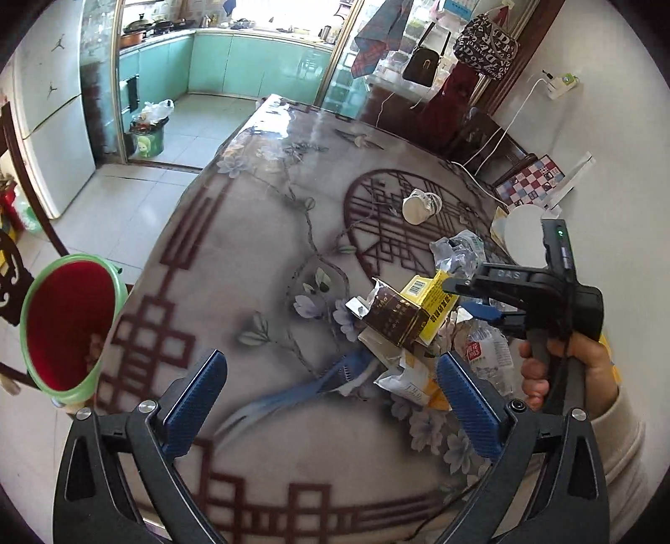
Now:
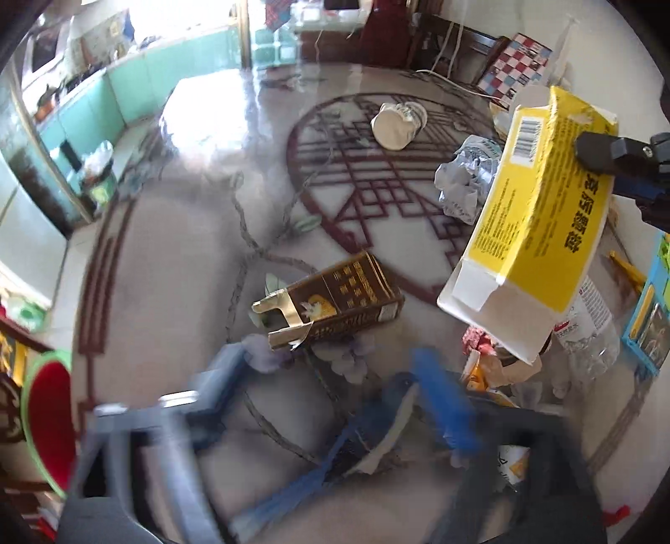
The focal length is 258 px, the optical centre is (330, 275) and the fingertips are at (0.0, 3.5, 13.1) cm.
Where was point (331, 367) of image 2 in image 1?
[341, 328]
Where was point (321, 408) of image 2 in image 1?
[329, 346]
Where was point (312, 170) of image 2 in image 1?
[357, 218]
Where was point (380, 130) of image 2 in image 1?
[406, 208]
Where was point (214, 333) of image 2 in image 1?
[279, 287]
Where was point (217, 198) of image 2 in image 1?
[295, 209]
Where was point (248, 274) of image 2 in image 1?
[308, 263]
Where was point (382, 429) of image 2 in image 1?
[358, 371]
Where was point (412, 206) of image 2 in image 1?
[409, 262]
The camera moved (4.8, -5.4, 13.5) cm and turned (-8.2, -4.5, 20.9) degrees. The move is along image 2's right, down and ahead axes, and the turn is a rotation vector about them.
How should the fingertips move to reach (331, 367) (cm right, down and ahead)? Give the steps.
In image 1: (341, 328)
Lens distortion: small
Corrected for the turn = (341, 328) rotated by (8.2, 4.5, -20.9) degrees = (372, 280)
Disparity in y = 280 - 367 = -87 px
Pixels from centre = 280 - 275 = 5 px
Depth = (focal length · move down - pixels from centre · move ahead) / disparity = (258 · (-5.4) - 5 · 13.5) / (-87) = (-1393.2 - 67.5) / (-87) = -1460.7 / (-87) = 16.8 cm
Right of the camera ≈ 0.1 cm
Down from the camera ≈ 6.3 cm
Offset = (right, down, depth) - fingertips = (0.1, 6.3, 16.8) - (0.0, 3.5, 13.1) = (0.1, 2.8, 3.7) cm
Between the fingers? no
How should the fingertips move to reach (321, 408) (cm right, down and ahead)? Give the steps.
In image 1: (329, 346)
Lens distortion: too large to triangulate
Depth ≈ 15.0 cm
Right of the camera ≈ -0.6 cm
Down from the camera ≈ 8.6 cm
Offset = (right, down, depth) - fingertips = (-0.6, 8.6, 15.0) - (0.0, 3.5, 13.1) = (-0.6, 5.1, 1.9) cm
Between the fingers? no
